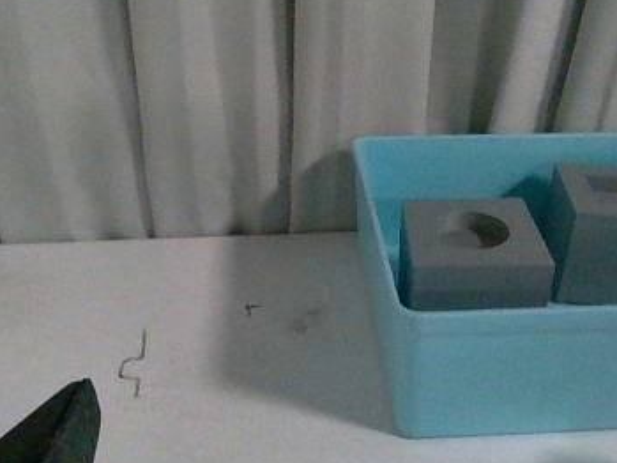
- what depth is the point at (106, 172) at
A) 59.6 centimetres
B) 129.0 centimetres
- A
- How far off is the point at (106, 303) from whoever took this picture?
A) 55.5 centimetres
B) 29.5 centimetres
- A
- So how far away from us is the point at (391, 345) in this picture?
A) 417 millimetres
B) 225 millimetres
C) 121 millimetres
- A
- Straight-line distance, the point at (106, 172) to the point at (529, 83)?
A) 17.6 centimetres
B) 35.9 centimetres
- B
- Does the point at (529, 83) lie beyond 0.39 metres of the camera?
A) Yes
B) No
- A
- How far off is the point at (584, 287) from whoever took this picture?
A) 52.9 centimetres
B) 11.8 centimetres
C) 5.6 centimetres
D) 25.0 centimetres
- A
